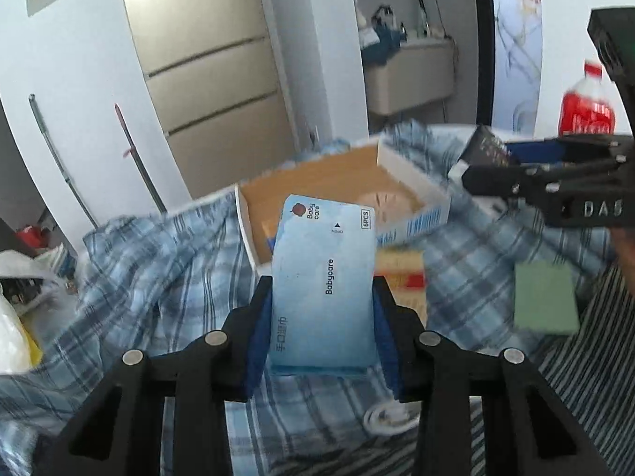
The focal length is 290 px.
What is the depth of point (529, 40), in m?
1.252
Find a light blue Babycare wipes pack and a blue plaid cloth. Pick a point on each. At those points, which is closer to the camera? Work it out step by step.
Light blue Babycare wipes pack: at (326, 243), depth ≈ 12.4 cm
Blue plaid cloth: at (164, 281), depth ≈ 30.5 cm
Depths: 12.4 < 30.5
Closer to the camera: light blue Babycare wipes pack
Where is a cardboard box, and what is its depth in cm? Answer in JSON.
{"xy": [370, 175], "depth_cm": 45.8}
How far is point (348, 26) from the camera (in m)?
1.221
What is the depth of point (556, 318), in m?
0.182
